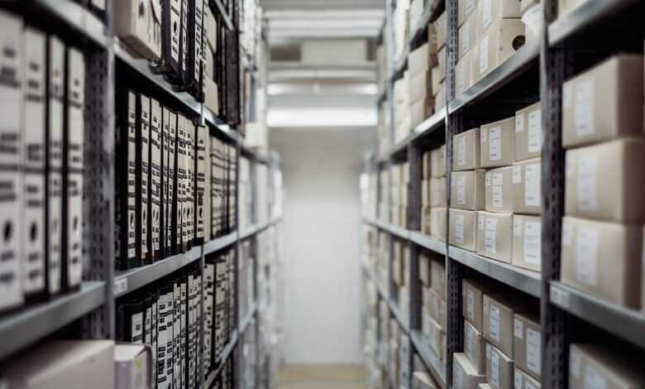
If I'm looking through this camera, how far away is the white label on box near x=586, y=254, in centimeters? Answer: 116.7
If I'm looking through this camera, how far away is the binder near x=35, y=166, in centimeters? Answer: 100.5
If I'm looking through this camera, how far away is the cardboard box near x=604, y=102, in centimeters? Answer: 113.3
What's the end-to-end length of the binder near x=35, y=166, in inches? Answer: 12.9
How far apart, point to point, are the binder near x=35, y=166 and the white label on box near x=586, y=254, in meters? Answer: 0.752
